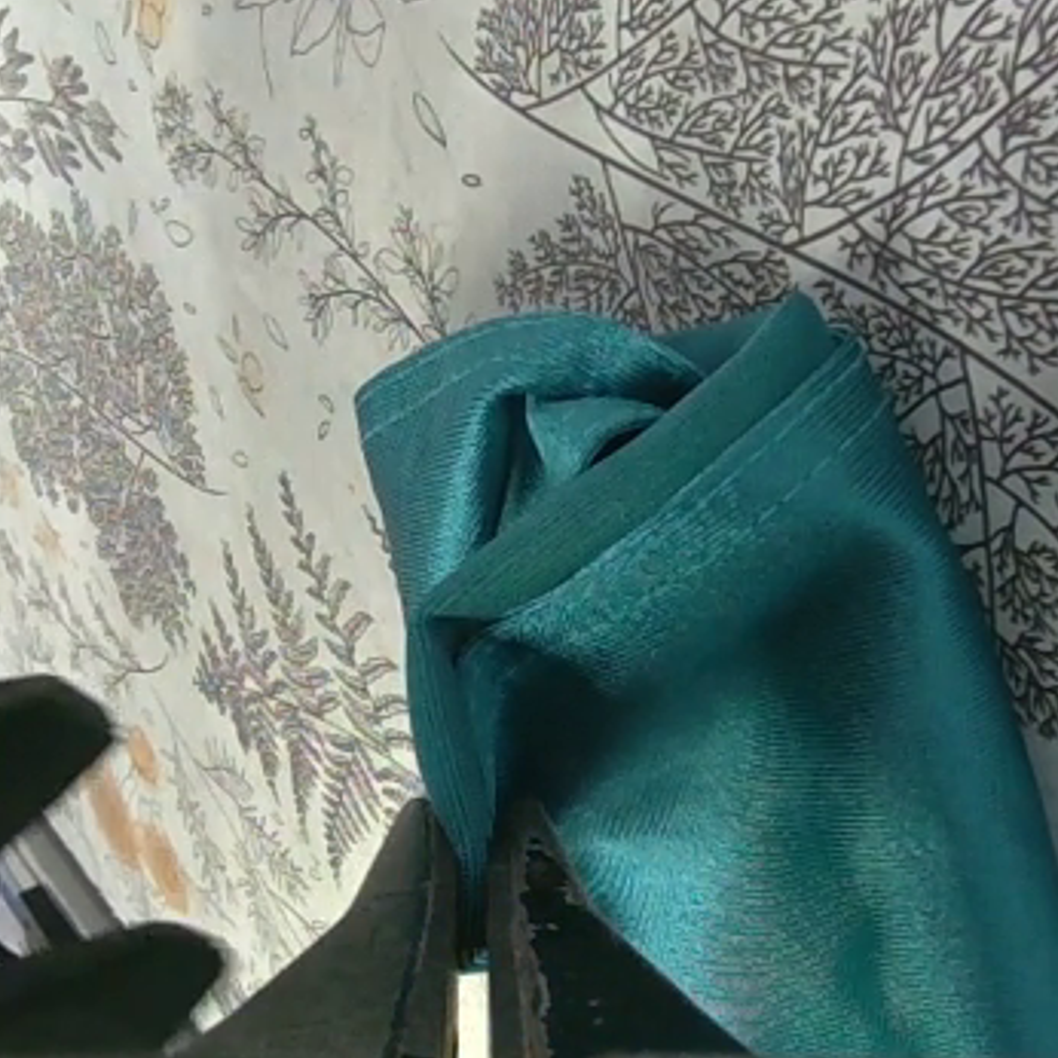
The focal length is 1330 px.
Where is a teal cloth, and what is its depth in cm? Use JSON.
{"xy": [701, 646], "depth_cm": 12.7}
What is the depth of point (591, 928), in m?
0.103
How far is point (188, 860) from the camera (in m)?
0.370
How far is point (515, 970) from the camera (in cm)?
9.3
